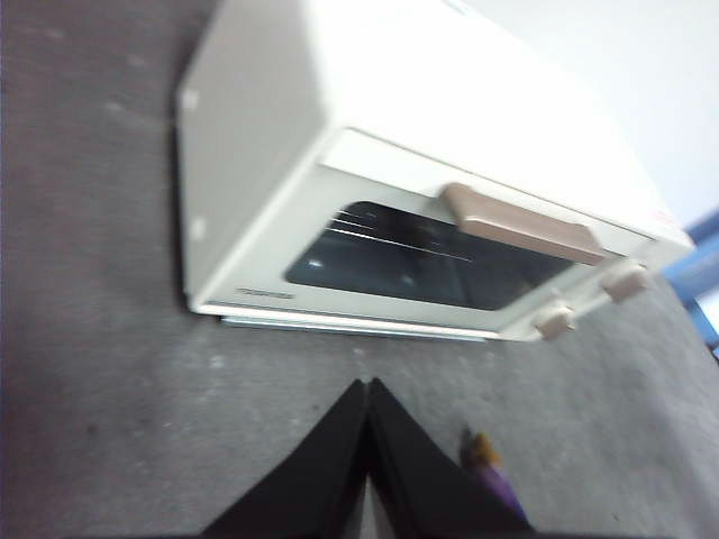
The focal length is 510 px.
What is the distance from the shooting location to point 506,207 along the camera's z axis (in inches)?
11.39

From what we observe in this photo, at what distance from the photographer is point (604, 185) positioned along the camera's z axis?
0.364 m

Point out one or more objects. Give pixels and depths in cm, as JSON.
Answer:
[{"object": "eggplant", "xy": [491, 477], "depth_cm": 41.1}, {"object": "oven", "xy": [337, 111], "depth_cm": 22.1}]

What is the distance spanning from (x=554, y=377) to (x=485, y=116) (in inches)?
14.69

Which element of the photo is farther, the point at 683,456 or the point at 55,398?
the point at 683,456

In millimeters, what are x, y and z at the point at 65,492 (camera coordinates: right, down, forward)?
(-154, 113, 261)

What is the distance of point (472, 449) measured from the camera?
0.443m

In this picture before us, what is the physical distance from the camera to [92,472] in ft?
0.895

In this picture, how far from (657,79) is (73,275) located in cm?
108.8

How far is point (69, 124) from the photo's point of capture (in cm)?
39.0

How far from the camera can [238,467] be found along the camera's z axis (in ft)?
1.046

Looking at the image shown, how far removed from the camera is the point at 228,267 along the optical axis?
0.983 ft

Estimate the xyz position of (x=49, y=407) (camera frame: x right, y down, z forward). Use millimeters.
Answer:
(-172, 74, 278)

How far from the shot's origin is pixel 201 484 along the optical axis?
0.301m

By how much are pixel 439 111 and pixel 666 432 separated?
0.597 metres

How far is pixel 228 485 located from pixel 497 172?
241 mm

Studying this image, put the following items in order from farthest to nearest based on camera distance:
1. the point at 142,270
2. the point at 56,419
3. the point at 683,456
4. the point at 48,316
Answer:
the point at 683,456, the point at 142,270, the point at 48,316, the point at 56,419

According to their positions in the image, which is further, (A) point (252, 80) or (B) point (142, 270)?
(B) point (142, 270)
